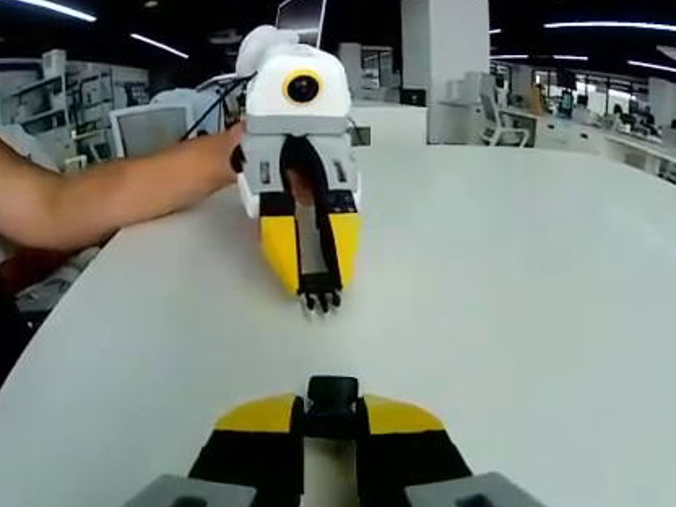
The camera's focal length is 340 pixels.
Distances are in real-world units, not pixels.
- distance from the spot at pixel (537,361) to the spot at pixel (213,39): 6.342 metres
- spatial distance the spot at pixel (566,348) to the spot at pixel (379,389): 0.108 metres
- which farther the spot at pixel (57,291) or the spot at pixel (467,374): the spot at pixel (57,291)
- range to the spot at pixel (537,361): 0.146 metres
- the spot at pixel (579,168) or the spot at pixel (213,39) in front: the spot at pixel (579,168)
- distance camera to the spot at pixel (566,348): 0.150 metres
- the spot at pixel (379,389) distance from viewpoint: 0.142 metres
